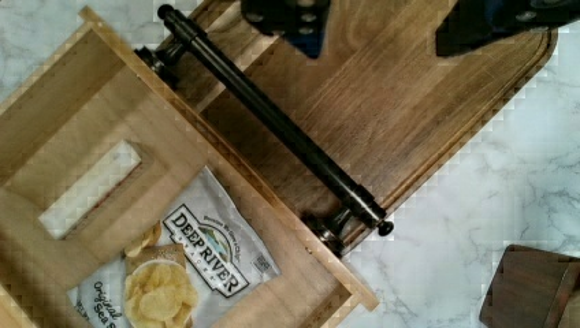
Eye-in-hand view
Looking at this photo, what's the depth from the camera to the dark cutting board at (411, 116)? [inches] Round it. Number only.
18
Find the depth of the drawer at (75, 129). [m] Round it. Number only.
0.45
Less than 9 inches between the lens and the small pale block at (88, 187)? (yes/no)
no
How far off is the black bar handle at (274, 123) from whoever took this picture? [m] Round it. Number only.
0.39
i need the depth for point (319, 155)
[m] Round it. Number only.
0.38
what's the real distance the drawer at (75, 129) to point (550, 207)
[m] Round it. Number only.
0.51
